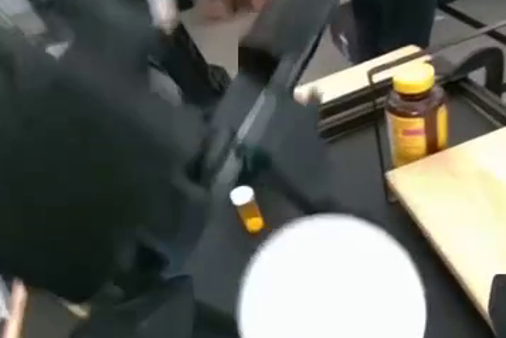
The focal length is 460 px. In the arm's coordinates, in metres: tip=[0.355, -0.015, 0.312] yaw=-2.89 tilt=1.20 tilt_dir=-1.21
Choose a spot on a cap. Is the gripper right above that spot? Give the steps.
Cap: pixel (332, 310)
Spot straight below the gripper: (347, 310)
Error right in the image: about -0.003 m
Error up in the image: about 0.000 m
Image right, in the arm's axes = (cos(yaw), sin(yaw)) = (cos(-2.89), sin(-2.89)) = (-0.969, -0.249)
Image up, in the arm's axes = (-sin(yaw), cos(yaw)) = (0.249, -0.969)
Move = error right * image right + error up * image up = -0.003 * (-0.969, -0.249) + 0.000 * (0.249, -0.969) = (0.003, 0.001) m
New position = tip + move = (0.355, -0.015) + (0.003, 0.001) = (0.358, -0.014) m
Length of the move = sqrt(0.003^2 + 0.001^2) = 0.003 m
Lined up (within 0.02 m)? 0.003 < 0.02, so yes
